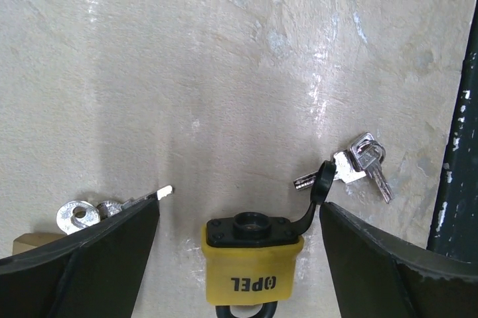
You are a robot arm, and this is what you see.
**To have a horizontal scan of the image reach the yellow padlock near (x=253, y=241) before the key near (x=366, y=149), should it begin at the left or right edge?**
Left.

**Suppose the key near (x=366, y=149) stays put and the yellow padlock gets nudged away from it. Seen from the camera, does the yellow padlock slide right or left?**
Left.

